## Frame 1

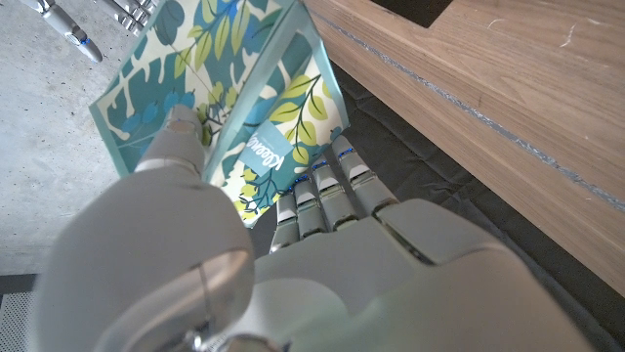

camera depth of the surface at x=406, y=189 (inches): 24.0
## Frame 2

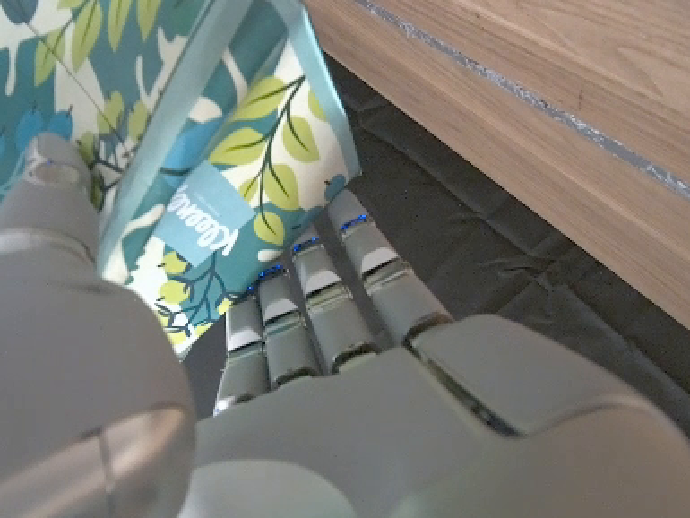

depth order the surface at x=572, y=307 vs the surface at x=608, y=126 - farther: surface at x=572, y=307
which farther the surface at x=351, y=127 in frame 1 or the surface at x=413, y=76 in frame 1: surface at x=351, y=127 in frame 1
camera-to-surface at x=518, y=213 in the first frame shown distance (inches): 18.9
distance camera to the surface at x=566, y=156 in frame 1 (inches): 9.9
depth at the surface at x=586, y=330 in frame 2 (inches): 22.3
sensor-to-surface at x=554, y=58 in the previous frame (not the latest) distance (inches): 7.2
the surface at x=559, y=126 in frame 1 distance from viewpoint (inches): 9.0
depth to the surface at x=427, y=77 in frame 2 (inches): 21.4
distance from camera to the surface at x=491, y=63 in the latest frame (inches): 15.6
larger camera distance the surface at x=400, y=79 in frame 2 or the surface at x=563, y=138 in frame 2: surface at x=400, y=79 in frame 2
